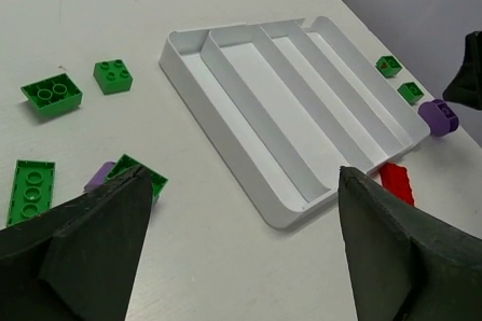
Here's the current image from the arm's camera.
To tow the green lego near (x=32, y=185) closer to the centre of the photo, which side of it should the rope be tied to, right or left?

Right

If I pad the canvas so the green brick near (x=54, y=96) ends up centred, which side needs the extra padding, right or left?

Left

